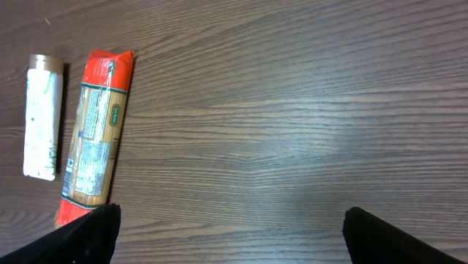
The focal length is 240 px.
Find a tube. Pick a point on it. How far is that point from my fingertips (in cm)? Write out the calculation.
Where the fingertips would meet: pixel (231, 218), depth ≈ 9.5 cm
Tube: pixel (42, 116), depth ≈ 40.3 cm
Ahead = object depth - fingertip depth = 40.3 - 9.5 = 30.8 cm
Right of the fingertips ≈ -32.6 cm
Down from the fingertips ≈ -5.9 cm
Total distance = √(ahead² + right² + down²) = √(30.8² + (-32.6)² + (-5.9)²) = 45.2 cm
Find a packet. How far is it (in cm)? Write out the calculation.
Pixel: (96, 139)
Edge pixels: (72, 135), (119, 144)
Apparent size = √((119 - 72)² + (144 - 135)²) = 48 px
Physical size ≈ 7.5 cm
Distance from the camera = focal length × physical size / apparent size = 240 × 7.5 / 48 = 37.5 cm
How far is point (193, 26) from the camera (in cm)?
36.2
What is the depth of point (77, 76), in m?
0.428
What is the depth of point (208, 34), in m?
0.353
